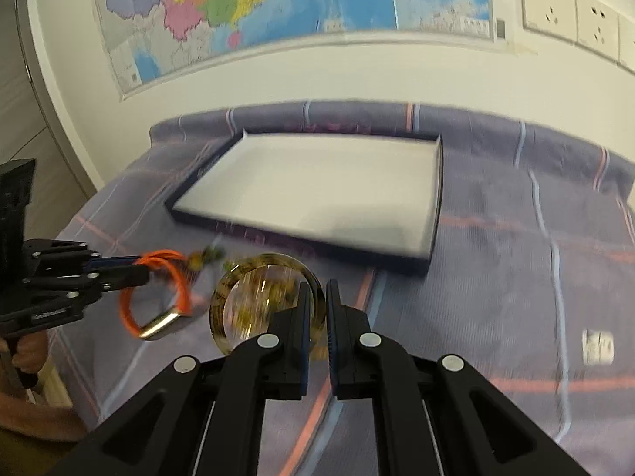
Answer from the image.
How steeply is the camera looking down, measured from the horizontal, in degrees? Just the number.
48
